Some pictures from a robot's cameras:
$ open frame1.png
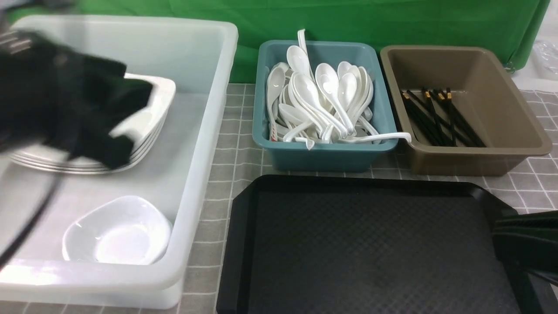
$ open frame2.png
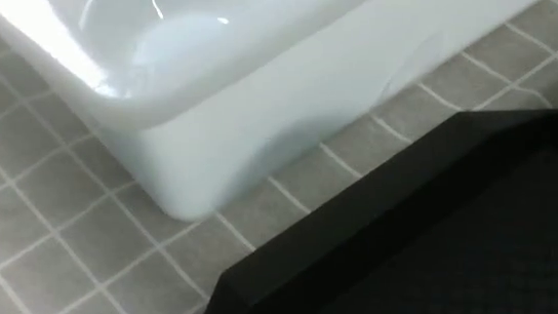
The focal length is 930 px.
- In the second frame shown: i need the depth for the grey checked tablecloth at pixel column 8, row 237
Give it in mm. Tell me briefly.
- Depth: 508 mm.
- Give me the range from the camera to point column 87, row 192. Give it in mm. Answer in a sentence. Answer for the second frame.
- The depth is 525 mm.
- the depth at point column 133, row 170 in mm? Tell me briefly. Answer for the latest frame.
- 502 mm, roughly.
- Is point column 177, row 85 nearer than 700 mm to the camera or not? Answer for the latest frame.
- Yes.
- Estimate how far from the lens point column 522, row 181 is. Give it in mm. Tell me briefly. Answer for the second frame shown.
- Approximately 517 mm.
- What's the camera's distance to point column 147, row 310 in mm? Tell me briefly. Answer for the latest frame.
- Close to 476 mm.
